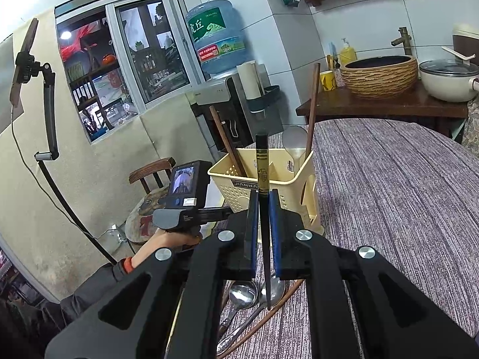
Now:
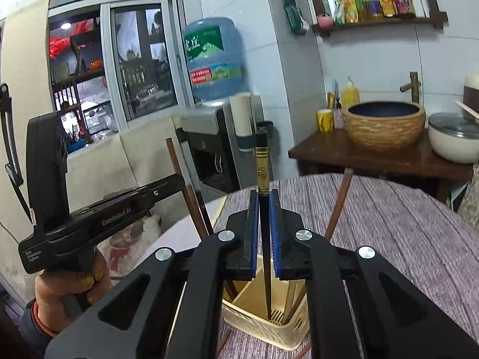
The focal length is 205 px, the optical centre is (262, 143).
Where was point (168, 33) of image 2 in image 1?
[171, 21]
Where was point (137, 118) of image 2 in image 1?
[154, 100]
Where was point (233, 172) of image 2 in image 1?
[248, 133]
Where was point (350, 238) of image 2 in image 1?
[353, 161]
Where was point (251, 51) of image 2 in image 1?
[251, 26]
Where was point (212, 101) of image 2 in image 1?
[221, 73]
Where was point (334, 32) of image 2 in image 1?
[324, 0]
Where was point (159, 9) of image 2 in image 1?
[160, 2]
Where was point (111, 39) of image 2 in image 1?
[120, 34]
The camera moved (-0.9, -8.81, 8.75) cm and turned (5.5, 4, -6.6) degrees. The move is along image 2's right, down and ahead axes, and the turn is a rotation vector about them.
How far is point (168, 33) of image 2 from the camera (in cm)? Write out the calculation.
In image 1: (171, 21)
Lens distortion: too large to triangulate
Estimated depth ≈ 90.7 cm
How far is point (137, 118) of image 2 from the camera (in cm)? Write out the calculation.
In image 1: (154, 100)
Lens distortion: too large to triangulate
Estimated depth ≈ 88.4 cm
